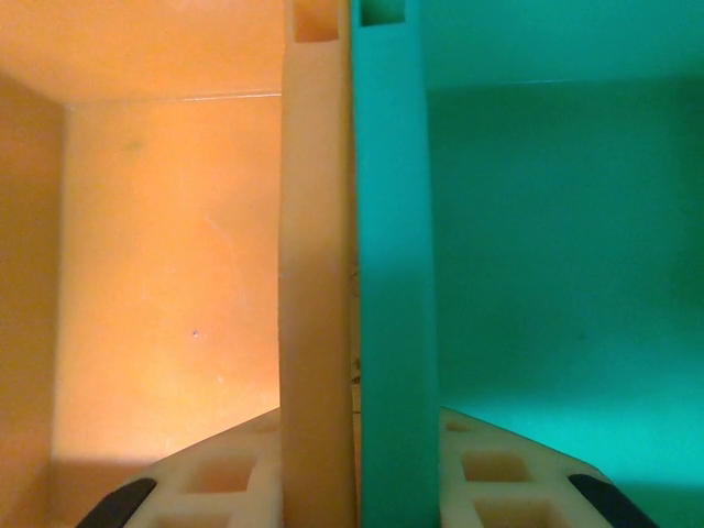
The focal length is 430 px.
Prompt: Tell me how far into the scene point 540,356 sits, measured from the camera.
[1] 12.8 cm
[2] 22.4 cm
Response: [1]

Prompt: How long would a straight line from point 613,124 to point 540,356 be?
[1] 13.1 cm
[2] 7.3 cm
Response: [2]

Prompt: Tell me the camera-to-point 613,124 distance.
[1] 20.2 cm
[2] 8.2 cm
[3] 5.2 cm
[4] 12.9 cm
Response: [4]

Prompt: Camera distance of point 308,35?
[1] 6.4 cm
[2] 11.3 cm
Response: [1]

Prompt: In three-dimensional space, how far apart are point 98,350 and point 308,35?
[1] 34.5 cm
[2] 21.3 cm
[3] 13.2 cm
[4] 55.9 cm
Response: [3]

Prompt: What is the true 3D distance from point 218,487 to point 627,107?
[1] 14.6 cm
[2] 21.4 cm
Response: [1]

